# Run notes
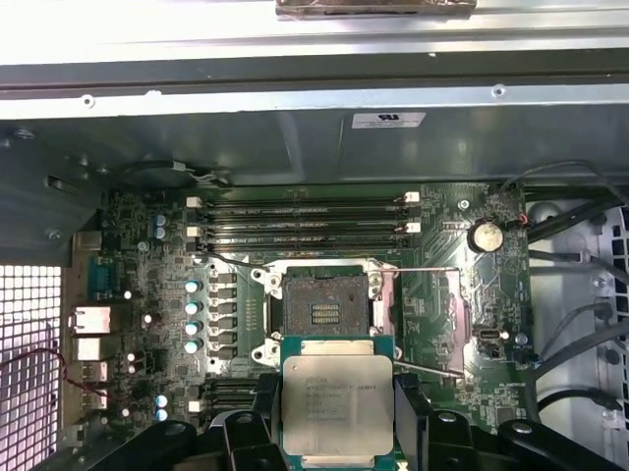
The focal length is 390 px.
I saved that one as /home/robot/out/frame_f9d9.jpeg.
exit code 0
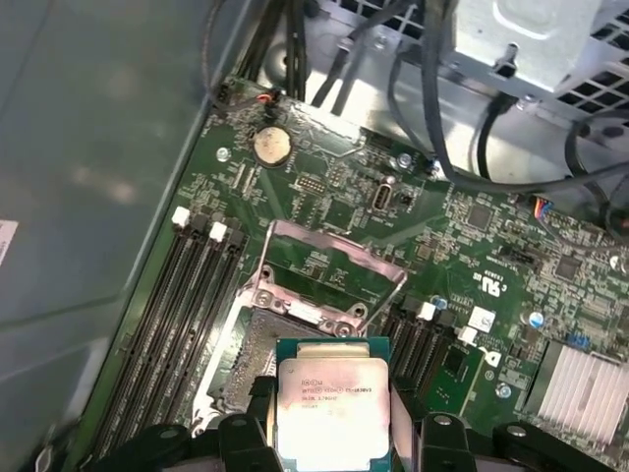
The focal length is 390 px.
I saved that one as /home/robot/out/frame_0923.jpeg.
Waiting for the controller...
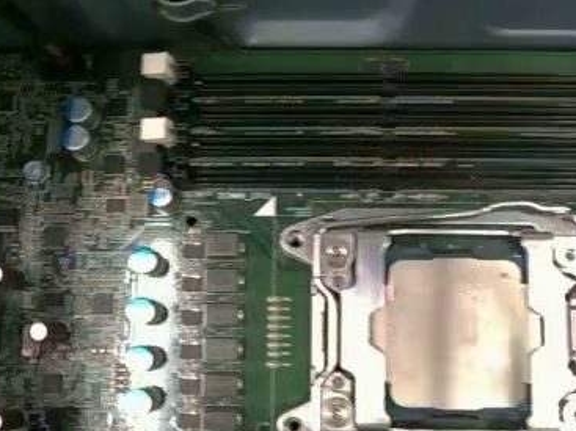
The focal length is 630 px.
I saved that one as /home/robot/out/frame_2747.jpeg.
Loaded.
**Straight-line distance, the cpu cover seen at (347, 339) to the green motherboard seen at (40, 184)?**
10.7 cm.

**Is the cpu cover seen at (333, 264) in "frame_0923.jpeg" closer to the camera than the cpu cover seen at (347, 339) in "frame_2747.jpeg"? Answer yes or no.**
No.

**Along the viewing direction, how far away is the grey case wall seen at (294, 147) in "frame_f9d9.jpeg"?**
20.2 cm.

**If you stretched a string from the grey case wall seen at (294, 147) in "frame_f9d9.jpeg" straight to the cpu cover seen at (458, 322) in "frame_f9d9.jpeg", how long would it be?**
16.6 cm.

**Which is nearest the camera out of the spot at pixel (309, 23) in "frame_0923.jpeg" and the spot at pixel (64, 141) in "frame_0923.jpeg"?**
The spot at pixel (64, 141) in "frame_0923.jpeg".

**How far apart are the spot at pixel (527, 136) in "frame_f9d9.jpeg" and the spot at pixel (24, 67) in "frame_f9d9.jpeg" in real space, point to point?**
21.0 cm.

